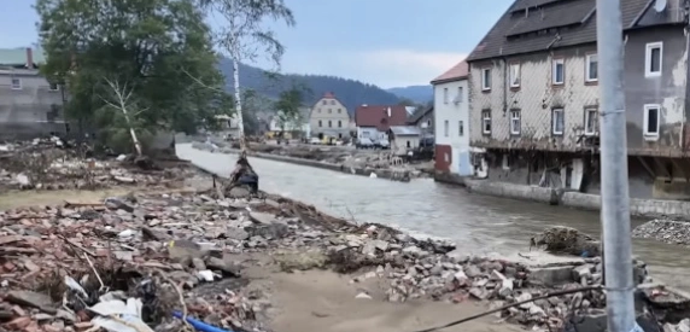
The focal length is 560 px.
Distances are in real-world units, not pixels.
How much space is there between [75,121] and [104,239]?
139 ft

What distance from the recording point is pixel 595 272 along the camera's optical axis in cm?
801

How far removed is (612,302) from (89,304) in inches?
202

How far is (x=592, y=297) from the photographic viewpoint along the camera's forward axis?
6.89 meters

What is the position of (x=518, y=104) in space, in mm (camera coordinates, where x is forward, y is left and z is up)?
(28573, -9021, 3199)

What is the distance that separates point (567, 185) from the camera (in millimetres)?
26033

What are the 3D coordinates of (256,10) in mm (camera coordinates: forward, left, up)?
(22503, 3493, 6183)

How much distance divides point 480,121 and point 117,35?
79.3ft

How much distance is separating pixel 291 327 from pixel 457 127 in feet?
97.6

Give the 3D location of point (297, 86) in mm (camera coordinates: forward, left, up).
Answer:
(22286, 1856, 3145)

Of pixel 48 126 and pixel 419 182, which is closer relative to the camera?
pixel 419 182

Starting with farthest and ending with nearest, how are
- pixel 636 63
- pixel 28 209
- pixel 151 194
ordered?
pixel 636 63
pixel 151 194
pixel 28 209

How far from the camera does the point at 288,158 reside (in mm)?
57908

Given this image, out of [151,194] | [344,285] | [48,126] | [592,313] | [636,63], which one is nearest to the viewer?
[592,313]

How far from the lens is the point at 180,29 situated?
129 feet

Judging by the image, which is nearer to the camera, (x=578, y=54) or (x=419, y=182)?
(x=578, y=54)

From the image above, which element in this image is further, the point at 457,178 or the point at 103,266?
the point at 457,178

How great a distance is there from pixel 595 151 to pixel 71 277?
22105 mm

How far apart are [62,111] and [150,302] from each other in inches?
1926

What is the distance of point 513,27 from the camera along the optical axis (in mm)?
30183

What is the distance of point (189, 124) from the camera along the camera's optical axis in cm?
3989

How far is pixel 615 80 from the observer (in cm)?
230

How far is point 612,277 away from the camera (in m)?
2.37
